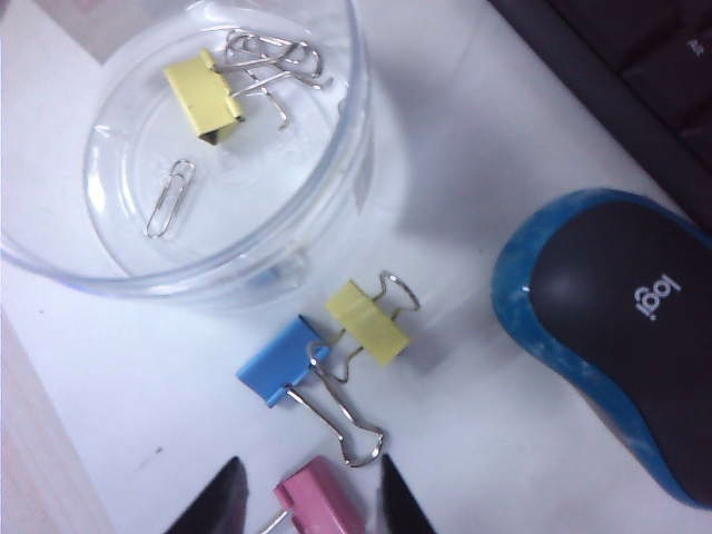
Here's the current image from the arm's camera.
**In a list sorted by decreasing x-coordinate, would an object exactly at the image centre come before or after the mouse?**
after

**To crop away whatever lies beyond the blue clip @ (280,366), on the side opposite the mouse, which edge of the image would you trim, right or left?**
left

